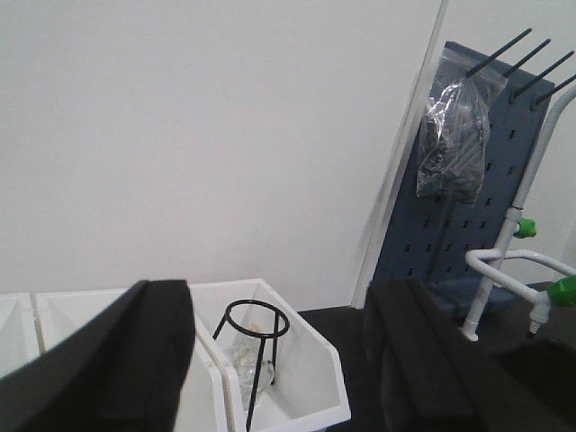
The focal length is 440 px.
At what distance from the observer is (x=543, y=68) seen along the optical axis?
3.208 ft

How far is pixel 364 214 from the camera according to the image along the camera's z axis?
2.823 ft

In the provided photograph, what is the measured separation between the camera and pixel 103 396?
8.2 centimetres

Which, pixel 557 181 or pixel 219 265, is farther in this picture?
pixel 557 181

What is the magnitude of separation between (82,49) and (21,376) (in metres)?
0.516

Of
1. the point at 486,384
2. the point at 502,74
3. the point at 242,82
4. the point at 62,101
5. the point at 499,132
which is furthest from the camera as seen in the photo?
the point at 499,132

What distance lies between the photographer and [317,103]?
2.338ft

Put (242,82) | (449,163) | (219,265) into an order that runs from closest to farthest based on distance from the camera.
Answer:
1. (242,82)
2. (219,265)
3. (449,163)

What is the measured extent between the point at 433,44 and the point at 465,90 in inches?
4.25

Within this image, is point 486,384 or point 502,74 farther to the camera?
point 502,74

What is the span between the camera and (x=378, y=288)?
0.393ft

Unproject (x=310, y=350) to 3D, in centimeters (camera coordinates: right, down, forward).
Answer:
(4.8, 19.3, 56.6)

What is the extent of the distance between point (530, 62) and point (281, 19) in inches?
24.66

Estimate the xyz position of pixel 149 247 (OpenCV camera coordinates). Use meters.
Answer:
(-0.177, 0.070, 0.641)

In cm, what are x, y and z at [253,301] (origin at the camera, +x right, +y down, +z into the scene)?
(-2.6, 13.6, 58.3)

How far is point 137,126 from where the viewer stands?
0.576 metres

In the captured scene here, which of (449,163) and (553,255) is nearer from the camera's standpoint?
(449,163)

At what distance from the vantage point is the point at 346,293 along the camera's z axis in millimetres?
910

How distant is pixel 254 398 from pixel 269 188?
321mm

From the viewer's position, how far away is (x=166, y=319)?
103 mm

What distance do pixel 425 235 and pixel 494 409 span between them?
906mm

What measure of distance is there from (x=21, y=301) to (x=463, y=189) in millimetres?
741

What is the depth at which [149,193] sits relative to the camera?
614 mm
